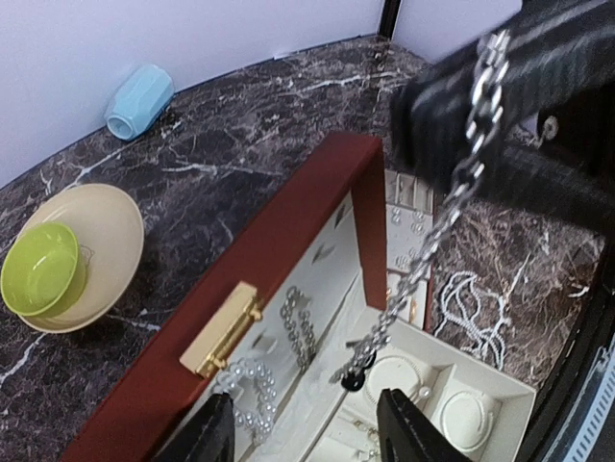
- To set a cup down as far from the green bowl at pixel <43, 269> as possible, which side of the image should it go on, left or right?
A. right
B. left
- A
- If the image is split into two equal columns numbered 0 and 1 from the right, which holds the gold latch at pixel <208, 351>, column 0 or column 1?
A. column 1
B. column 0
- A
